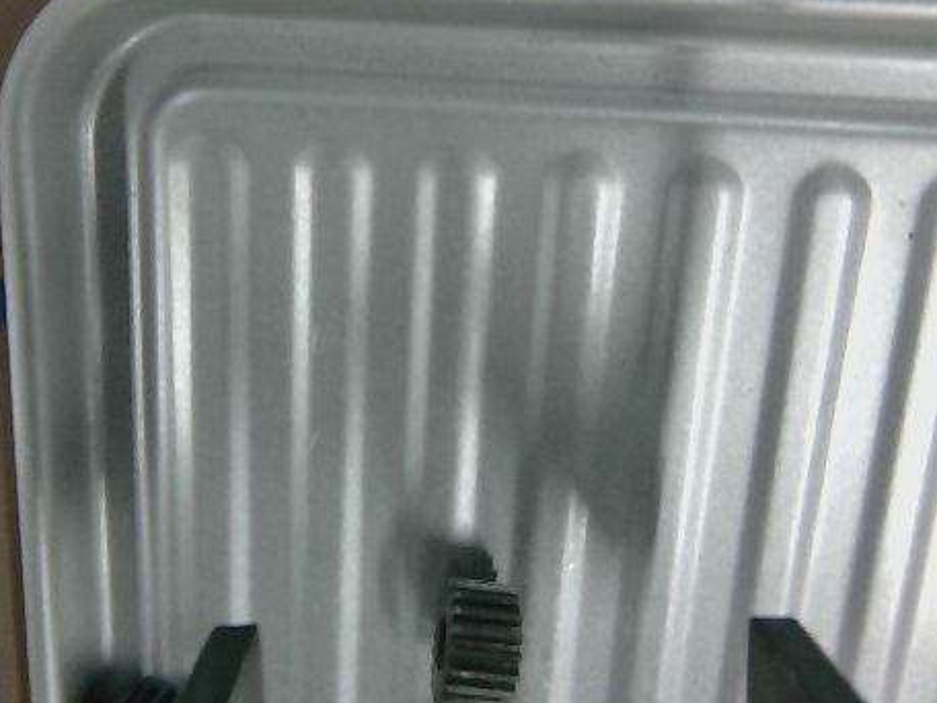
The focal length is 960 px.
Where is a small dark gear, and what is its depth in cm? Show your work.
Position in the image: (477, 636)
Edge pixels: (434, 642), (520, 650)
Span in pixels = sqrt((520 - 434)^2 + (650 - 642)^2) = 86 px
Actual span ≈ 1.5 cm
Depth = focal length * actual span / span in pixels = 960 * 1.5 / 86 = 16.7 cm
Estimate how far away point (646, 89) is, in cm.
15.3
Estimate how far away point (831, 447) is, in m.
0.166
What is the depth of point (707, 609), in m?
0.175
